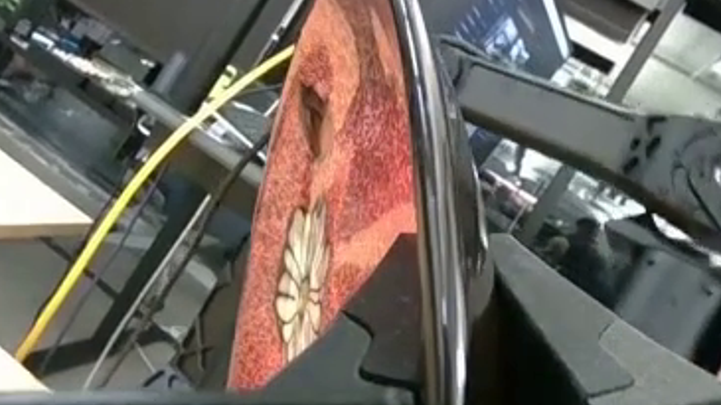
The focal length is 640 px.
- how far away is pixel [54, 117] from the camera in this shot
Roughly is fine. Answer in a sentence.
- Measured from the camera, pixel [54, 117] is 3.51 metres away.
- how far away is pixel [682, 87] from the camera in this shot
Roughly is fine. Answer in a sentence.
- Measured from the camera, pixel [682, 87] is 3.11 metres away.
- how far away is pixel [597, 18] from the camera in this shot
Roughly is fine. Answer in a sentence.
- Measured from the camera, pixel [597, 18] is 3.05 metres away.
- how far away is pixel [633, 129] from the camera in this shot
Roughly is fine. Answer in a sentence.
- Measured from the camera, pixel [633, 129] is 0.34 metres away.
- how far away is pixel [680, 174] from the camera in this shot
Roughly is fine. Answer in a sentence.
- Measured from the camera, pixel [680, 174] is 0.31 metres away.
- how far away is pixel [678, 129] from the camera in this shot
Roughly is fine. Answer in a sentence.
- Measured from the camera, pixel [678, 129] is 0.32 metres away.
